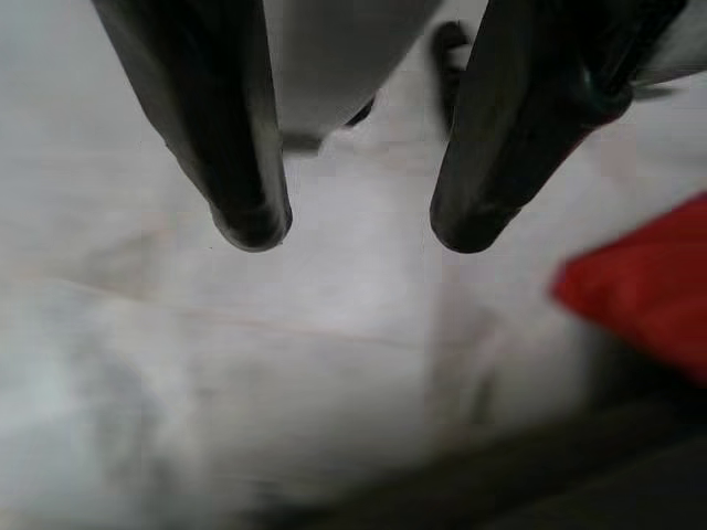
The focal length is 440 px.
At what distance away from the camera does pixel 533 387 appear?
0.815 m

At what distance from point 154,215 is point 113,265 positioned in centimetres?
8.2

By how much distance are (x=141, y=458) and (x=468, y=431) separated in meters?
0.545

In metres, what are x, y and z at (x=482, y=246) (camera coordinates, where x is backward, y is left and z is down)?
(-0.097, -0.028, -0.004)

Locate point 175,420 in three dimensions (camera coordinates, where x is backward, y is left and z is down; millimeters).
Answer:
(-622, 260, 221)

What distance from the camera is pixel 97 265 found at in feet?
1.825

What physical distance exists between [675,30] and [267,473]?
81.5 centimetres

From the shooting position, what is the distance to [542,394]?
0.821 meters

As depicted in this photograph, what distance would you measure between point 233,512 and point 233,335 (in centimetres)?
34.8

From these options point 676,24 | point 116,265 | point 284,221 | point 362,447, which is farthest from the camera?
point 362,447

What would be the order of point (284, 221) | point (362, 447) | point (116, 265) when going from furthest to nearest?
point (362, 447), point (116, 265), point (284, 221)

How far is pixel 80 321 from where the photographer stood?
0.559m

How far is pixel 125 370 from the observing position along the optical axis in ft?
1.905

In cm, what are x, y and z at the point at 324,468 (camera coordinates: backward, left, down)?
(-78.6, 6.0, 36.6)

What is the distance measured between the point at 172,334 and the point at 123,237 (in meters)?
0.141

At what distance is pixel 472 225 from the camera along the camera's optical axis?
0.088 meters

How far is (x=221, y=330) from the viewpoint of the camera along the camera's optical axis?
0.608m

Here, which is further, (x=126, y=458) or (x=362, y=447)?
(x=362, y=447)

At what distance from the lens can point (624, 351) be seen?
2.773 feet

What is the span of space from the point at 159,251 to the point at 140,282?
0.047 m

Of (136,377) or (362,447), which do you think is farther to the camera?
(362,447)

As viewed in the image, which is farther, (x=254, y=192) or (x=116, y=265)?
(x=116, y=265)

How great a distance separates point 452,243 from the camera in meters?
0.100
